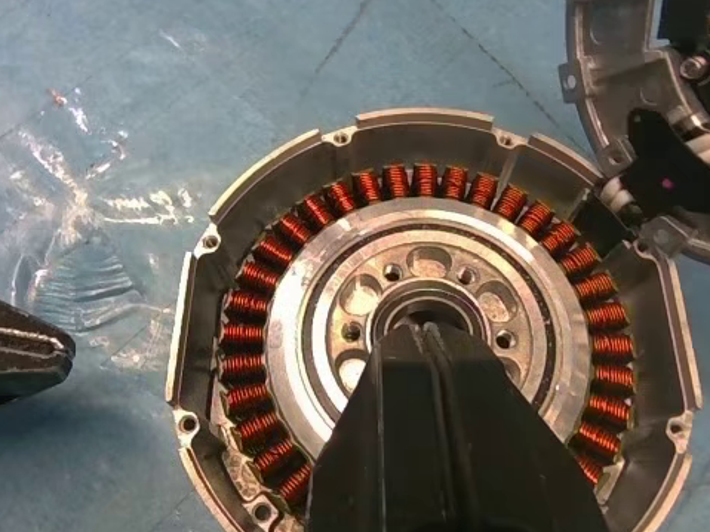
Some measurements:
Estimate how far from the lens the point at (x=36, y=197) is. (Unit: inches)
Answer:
6.2 in
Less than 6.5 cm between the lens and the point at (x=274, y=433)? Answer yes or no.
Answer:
no
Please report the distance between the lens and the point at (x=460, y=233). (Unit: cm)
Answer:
12.0 cm
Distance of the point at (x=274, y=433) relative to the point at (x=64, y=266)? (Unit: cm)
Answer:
7.9 cm
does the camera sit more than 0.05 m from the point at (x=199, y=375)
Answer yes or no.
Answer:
yes
